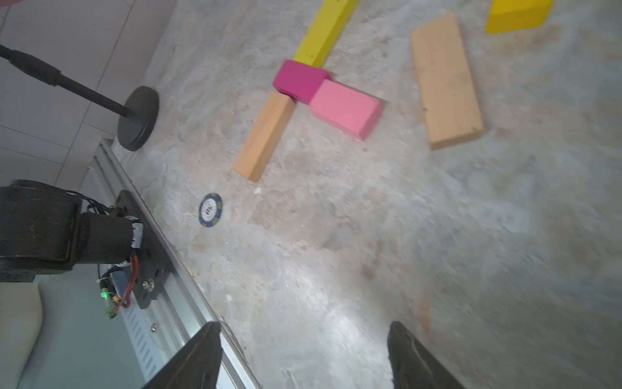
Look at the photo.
fingers closest to the yellow bar at (x=331, y=18) or the wooden block at (x=454, y=124) ... the wooden block
end effector approach offset of the pink block at (x=299, y=78) ... 18.7 cm
side offset from the gripper to the pink block at (x=299, y=78) ... left 0.5 cm
